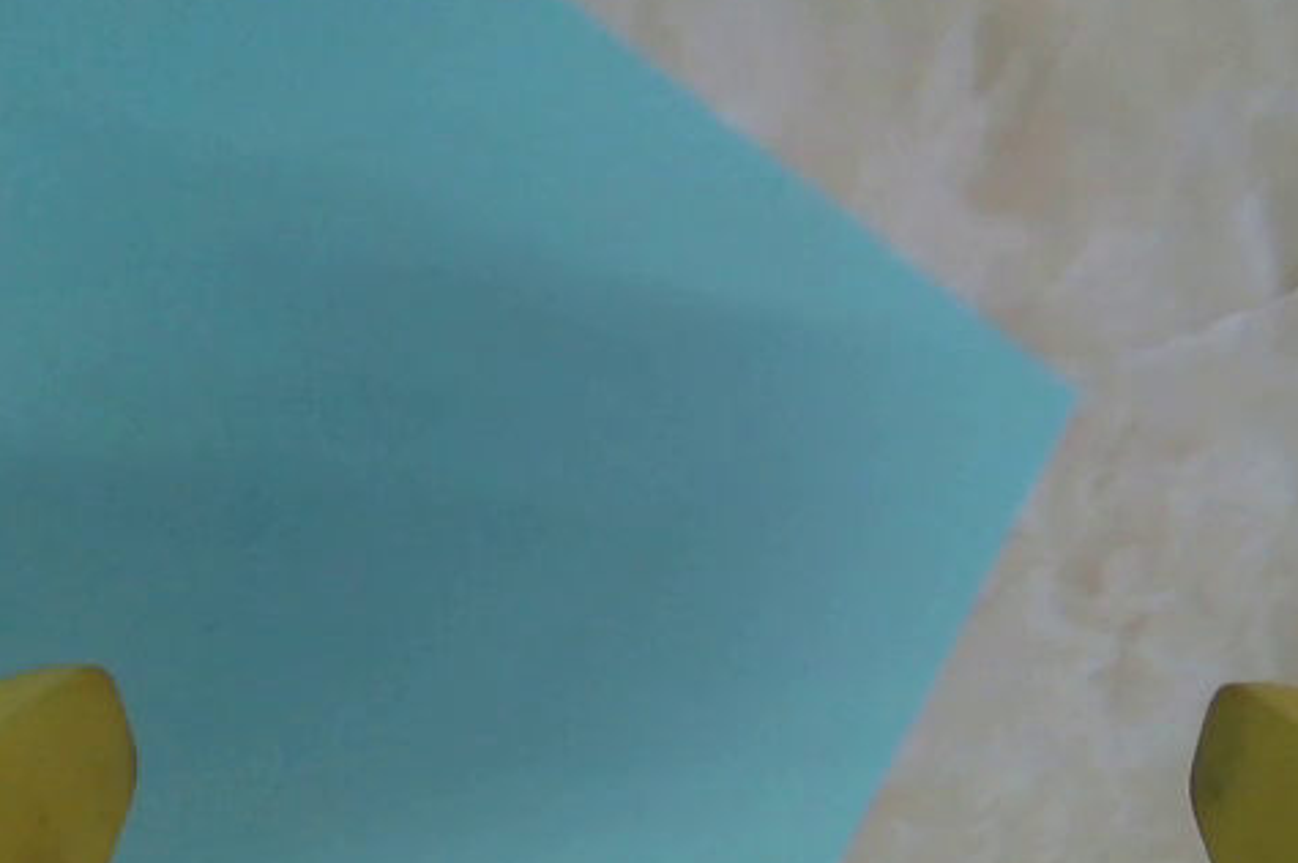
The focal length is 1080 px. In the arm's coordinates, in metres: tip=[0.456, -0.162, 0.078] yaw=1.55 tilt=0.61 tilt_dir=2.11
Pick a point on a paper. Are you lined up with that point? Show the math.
Paper: at (310, 345)
Spot straight below the gripper: (437, 541)
Error right in the picture ≈ -0.016 m
Error up in the picture ≈ 0.028 m
Picture right, in the arm's axes = (cos(yaw), sin(yaw)) = (cos(1.55), sin(1.55)) = (0.021, 1.000)
Picture up, in the arm's axes = (-sin(yaw), cos(yaw)) = (-1.000, 0.021)
Move = error right · picture right + error up · picture up = -0.016 · (0.021, 1.000) + 0.028 · (-1.000, 0.021) = (-0.028, -0.015) m
Goal = tip + move = (0.456, -0.162) + (-0.028, -0.015) = (0.428, -0.177) m
Length of the move = √((-0.028)² + (-0.015)²) = 0.032 m
Lined up (within 0.02 m)? 0.032 ≥ 0.02, so no
